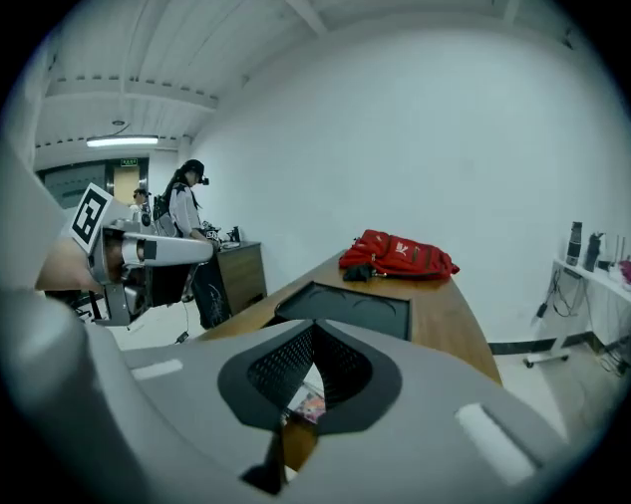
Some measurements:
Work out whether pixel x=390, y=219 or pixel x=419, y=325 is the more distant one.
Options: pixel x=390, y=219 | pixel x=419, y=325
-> pixel x=390, y=219
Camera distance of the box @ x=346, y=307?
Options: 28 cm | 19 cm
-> 28 cm
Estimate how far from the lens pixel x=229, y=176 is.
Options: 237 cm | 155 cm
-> 155 cm
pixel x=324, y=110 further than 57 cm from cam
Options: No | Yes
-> Yes
